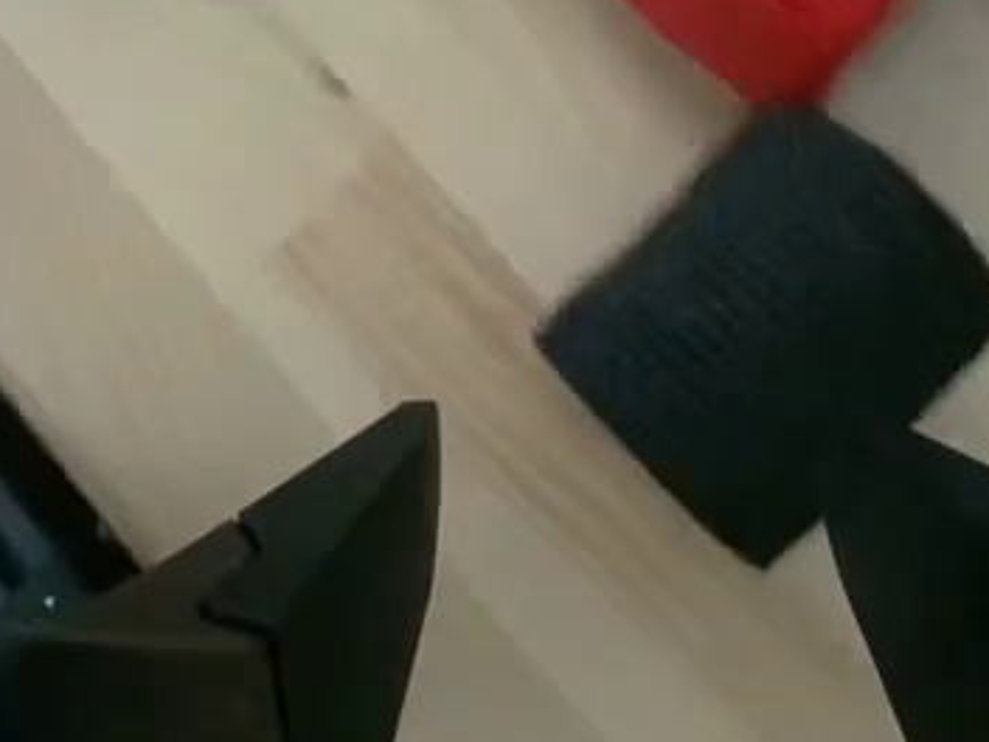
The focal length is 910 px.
Question: how much sideways and how much vertical for the gripper to target the black roll located at <768, 335>
Give it in cm. Just the number. Positive means right and down.
Answer: (1.8, -0.6)

Question: Quick check: fingertips to the black roll located at <768, 335>, along the approach axis, how far in cm? Just the number.
Answer: 1.9

